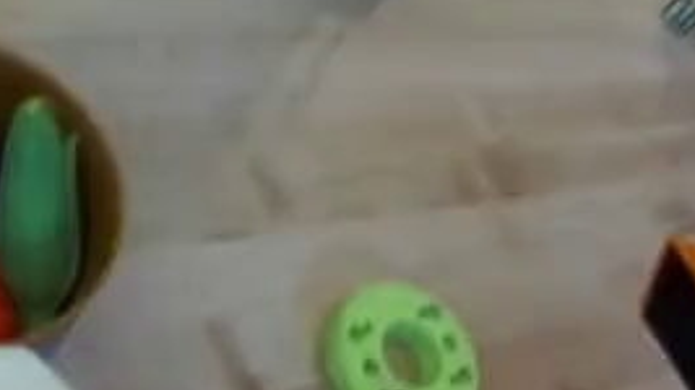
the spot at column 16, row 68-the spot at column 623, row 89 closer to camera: spot at column 16, row 68
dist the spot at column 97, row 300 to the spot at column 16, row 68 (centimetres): 12.9
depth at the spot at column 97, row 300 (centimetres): 47.5
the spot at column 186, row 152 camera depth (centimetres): 56.3
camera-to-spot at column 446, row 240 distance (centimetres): 63.1
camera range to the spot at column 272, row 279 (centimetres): 54.1
